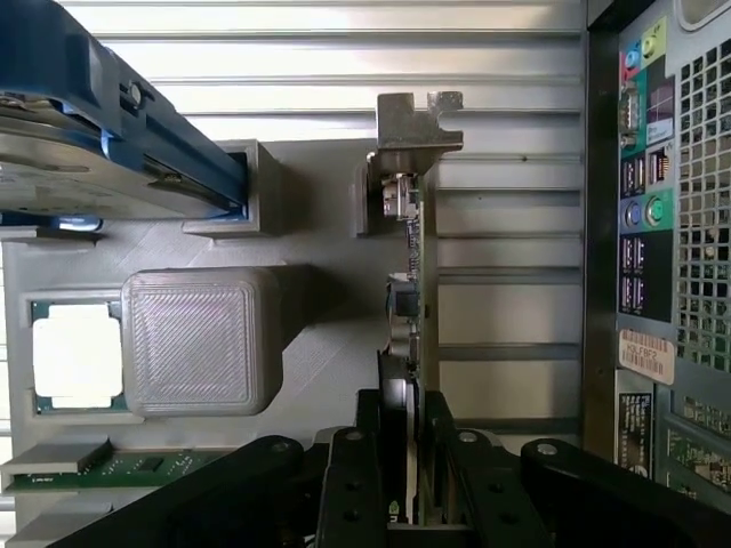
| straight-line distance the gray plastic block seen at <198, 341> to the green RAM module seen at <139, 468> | 17 cm |
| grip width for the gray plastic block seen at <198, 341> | 3 cm |
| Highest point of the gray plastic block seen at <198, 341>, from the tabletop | 15 cm |
